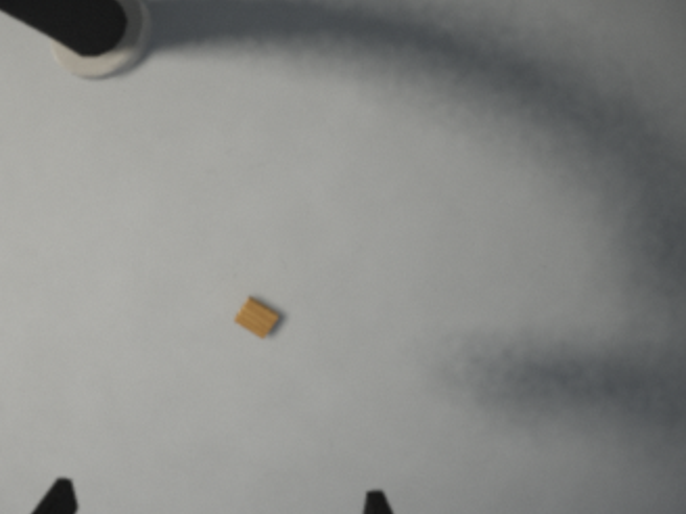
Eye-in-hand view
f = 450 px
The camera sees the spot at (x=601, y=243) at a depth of 44 cm.
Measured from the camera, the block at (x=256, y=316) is 38 cm away.
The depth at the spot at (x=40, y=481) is 38 cm.
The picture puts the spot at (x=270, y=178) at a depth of 38 cm.
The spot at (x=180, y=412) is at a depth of 39 cm.
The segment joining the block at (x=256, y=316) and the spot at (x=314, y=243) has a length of 8 cm.
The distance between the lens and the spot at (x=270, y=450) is 41 cm.
